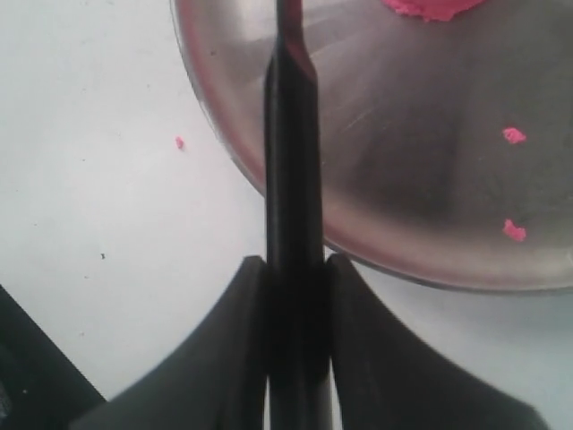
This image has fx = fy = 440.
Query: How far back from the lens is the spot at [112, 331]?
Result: Relative to the camera, the spot at [112, 331] sits at a depth of 0.261 metres.
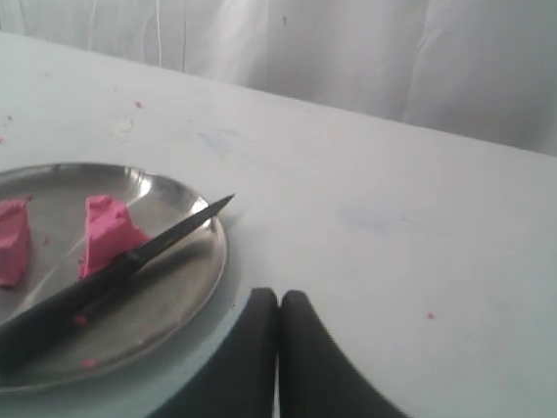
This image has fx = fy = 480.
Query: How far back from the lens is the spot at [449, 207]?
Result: Relative to the camera, the spot at [449, 207] sits at a depth of 0.501 metres.
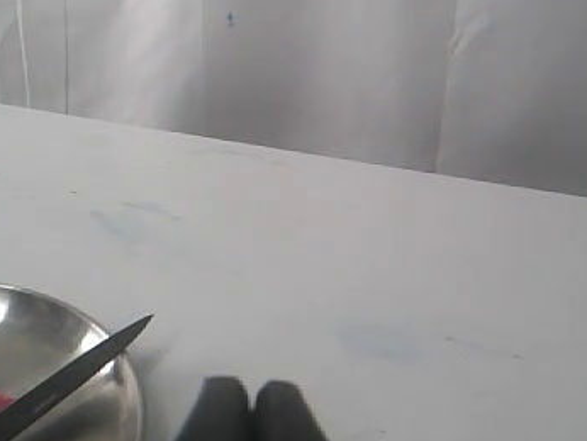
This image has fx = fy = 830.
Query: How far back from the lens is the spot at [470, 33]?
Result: Relative to the camera, the spot at [470, 33] sits at a depth of 0.726 metres.
